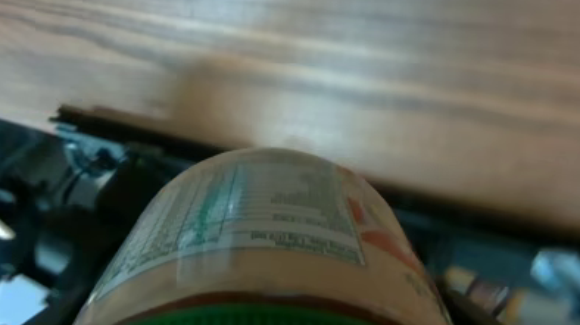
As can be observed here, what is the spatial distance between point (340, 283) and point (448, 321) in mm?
24

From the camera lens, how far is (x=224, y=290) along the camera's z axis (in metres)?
0.06

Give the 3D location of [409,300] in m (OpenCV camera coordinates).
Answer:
(0.017, 0.020, 0.070)

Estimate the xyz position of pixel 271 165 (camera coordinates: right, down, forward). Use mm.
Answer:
(-4, 1, 97)

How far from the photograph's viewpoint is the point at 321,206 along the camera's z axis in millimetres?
83

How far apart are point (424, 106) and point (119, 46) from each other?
0.786ft

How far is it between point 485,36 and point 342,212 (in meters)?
0.18

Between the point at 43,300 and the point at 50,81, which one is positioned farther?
the point at 50,81

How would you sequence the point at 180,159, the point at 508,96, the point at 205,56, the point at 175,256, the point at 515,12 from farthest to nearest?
the point at 180,159, the point at 205,56, the point at 508,96, the point at 515,12, the point at 175,256

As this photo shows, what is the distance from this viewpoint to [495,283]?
368 millimetres

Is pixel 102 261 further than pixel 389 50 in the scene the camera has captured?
Yes

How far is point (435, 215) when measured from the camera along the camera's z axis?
13.66 inches

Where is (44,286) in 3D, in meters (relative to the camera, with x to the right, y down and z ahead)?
(-0.186, 0.094, 0.356)

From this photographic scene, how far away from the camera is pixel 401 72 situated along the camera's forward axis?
10.66 inches

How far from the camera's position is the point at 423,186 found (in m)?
0.34

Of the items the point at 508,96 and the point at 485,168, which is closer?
the point at 508,96

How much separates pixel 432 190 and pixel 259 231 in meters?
0.29

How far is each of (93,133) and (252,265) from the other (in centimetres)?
45.7

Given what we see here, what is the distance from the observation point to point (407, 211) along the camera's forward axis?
1.164 ft

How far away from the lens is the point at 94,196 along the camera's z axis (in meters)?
0.41

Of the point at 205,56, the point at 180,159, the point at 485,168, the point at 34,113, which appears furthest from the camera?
the point at 34,113

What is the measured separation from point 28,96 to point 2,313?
279 mm

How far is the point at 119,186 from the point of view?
0.40 metres
